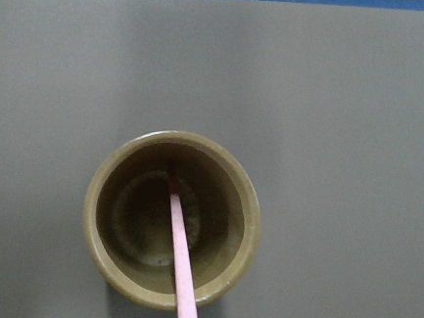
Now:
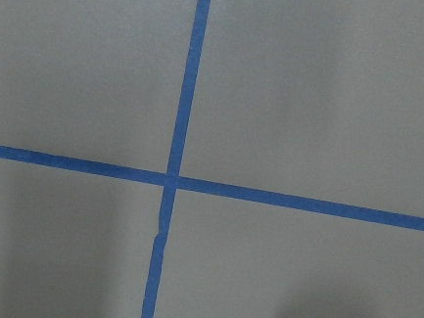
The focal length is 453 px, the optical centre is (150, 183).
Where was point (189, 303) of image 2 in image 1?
[23, 103]
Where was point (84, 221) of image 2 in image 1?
out of view
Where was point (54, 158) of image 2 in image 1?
out of view
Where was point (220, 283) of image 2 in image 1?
[54, 77]
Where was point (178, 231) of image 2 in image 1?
[3, 28]
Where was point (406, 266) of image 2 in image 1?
[240, 37]
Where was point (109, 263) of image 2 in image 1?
out of view
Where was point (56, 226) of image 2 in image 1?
out of view
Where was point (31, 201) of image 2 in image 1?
out of view
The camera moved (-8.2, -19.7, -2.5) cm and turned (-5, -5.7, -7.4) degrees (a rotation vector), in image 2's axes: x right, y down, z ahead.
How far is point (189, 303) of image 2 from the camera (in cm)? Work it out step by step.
In image 1: (23, 103)
Lens distortion: small
With the camera's turn undone = (23, 103) rotated by (5, 5.7, 7.4) degrees = (82, 51)
Disparity in y = 51 - 303 = -252 px
Pixels from centre = 51 - 183 = -132 px
Depth = (focal length * move down - pixels from centre * move ahead) / disparity = (453 * (-19.7) - (-132) * (-2.5)) / (-252) = (-8924.1 - 330) / (-252) = -9254.1 / (-252) = 36.7 cm
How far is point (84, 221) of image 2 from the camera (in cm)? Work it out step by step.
In image 1: out of view, so can't triangulate
Depth by eye: about 36.7 cm
